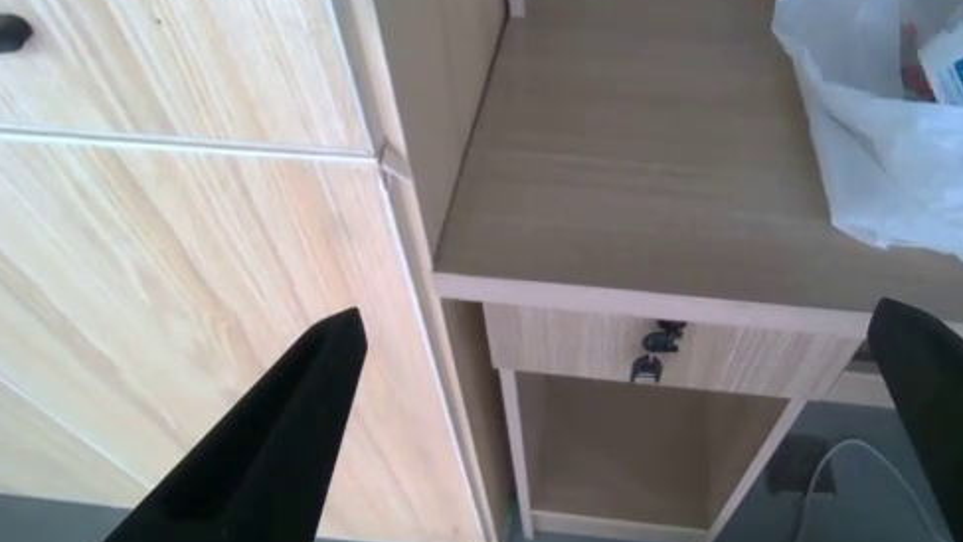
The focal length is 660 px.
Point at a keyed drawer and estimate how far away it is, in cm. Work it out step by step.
Position in the image: (748, 361)
Edge pixels: (488, 336), (843, 369)
Span in pixels = sqrt((843 - 488)^2 + (369 - 336)^2) = 357 px
Actual span: about 27.4 cm
Depth = focal length * actual span / span in pixels = 660 * 27.4 / 357 = 50.7 cm
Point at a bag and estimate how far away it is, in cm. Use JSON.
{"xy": [960, 182], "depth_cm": 39.1}
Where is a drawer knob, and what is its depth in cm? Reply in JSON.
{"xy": [2, 34], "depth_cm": 30.2}
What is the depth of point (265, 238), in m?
0.411
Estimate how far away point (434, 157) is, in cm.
42.5
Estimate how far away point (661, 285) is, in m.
0.432
